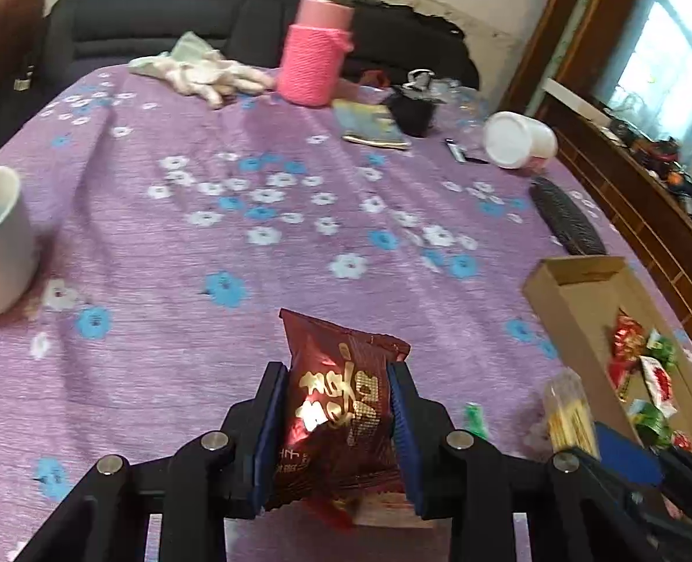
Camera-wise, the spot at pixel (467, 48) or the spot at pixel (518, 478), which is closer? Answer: The spot at pixel (518, 478)
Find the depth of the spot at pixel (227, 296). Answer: 0.212 m
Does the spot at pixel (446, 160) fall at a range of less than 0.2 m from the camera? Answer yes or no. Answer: No
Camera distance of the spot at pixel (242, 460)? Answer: 0.072 m
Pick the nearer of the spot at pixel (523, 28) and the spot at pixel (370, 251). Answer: The spot at pixel (370, 251)
